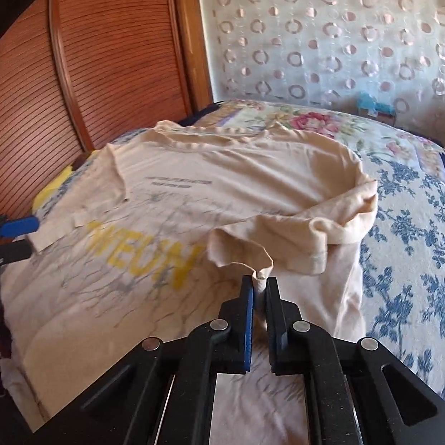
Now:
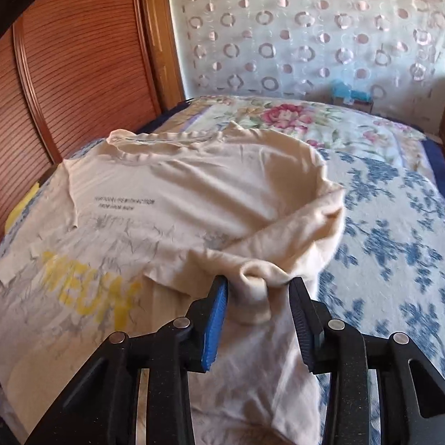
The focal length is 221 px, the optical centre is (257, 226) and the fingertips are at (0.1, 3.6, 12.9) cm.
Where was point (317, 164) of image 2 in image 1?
[355, 161]
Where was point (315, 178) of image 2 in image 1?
[354, 171]
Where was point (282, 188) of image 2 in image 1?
[326, 178]
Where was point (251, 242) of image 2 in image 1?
[307, 214]
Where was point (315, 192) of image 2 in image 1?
[355, 181]
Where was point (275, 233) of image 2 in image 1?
[326, 208]
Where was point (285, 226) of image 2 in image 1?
[334, 204]
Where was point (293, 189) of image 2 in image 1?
[335, 179]
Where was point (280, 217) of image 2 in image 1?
[326, 199]
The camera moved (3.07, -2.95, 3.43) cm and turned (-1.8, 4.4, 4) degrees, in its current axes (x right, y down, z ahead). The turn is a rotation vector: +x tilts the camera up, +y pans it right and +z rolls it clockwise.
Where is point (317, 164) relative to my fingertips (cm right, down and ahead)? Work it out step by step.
Match in image 1: (355, 161)
Lens distortion: too large to triangulate
Estimated depth ~ 20.0 cm
Right of the camera ~ 5.8 cm
Down from the camera ~ -5.9 cm
Offset = (right, down, depth) - fingertips = (5.8, -5.9, 20.0) - (0.1, 3.6, 12.9) = (5.7, -9.5, 7.1) cm
Between the fingers? no
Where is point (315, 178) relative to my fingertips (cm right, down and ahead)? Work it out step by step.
Match in image 1: (354, 171)
Lens distortion: too large to triangulate
Estimated depth ~ 19.3 cm
Right of the camera ~ 5.3 cm
Down from the camera ~ -4.3 cm
Offset = (right, down, depth) - fingertips = (5.3, -4.3, 19.3) - (0.1, 3.6, 12.9) = (5.2, -7.9, 6.4) cm
Between the fingers? no
